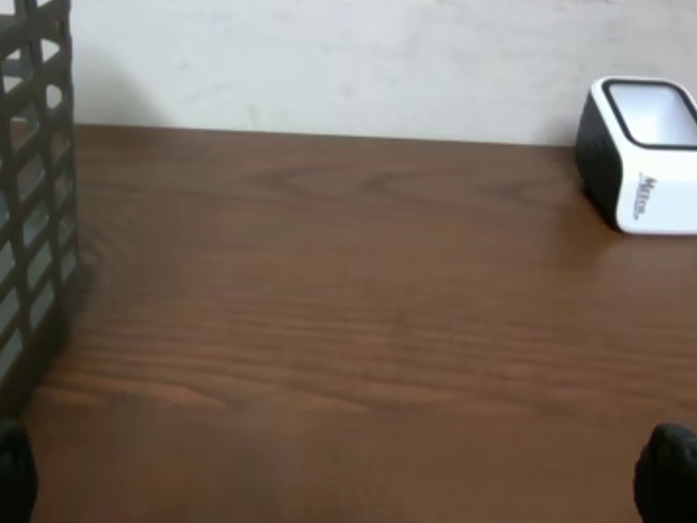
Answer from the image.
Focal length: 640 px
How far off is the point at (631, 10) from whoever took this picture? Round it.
Roughly 56 centimetres from the viewpoint.

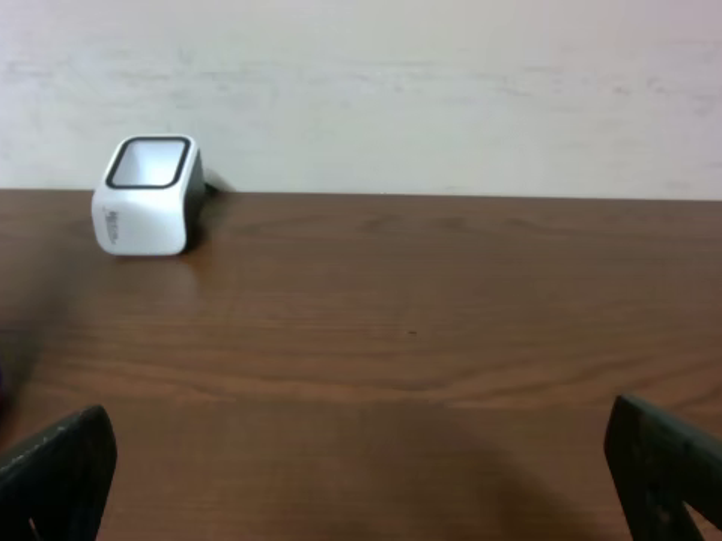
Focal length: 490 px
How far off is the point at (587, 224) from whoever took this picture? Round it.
Roughly 55 centimetres from the viewpoint.

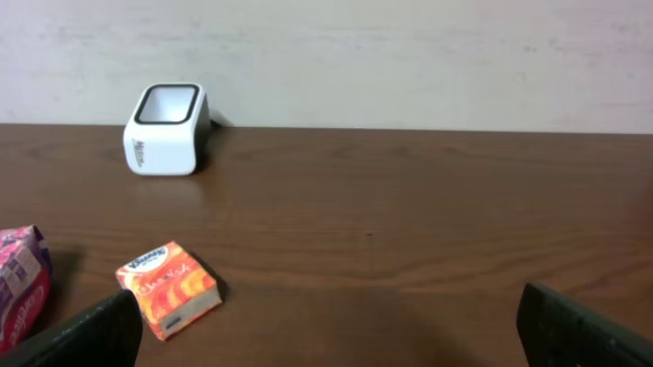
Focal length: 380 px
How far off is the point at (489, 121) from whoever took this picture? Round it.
Roughly 60 centimetres from the viewpoint.

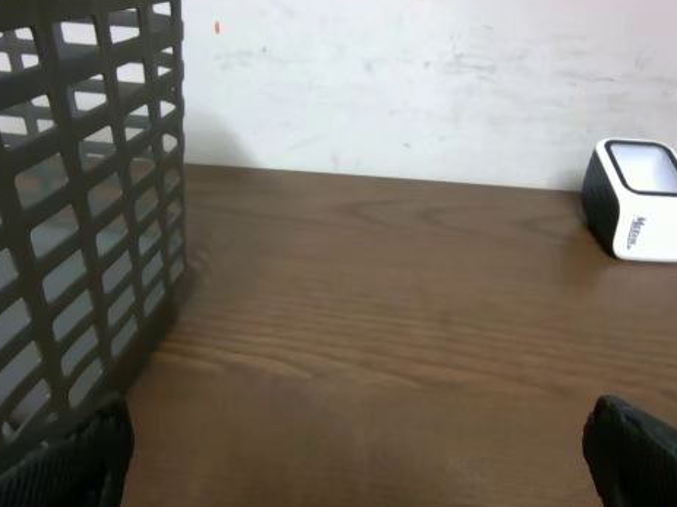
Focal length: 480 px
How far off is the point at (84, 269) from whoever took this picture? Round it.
Roughly 23 centimetres from the viewpoint.

